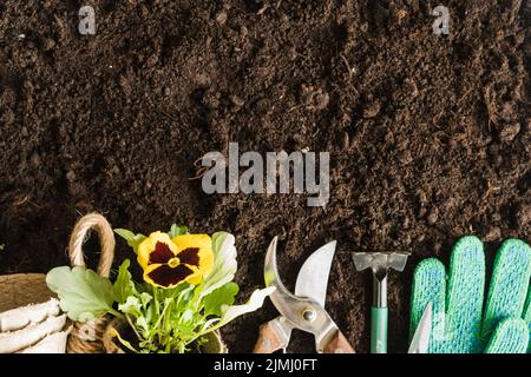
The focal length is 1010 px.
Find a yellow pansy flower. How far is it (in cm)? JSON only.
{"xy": [175, 258], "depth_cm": 76.5}
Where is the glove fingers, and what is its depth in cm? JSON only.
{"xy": [465, 296], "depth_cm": 85.3}
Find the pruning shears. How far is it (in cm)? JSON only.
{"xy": [301, 305], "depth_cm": 83.8}
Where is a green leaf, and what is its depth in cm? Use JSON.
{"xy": [82, 292], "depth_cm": 78.0}
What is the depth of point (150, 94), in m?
0.864
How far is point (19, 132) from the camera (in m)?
0.864
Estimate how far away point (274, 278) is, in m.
0.845
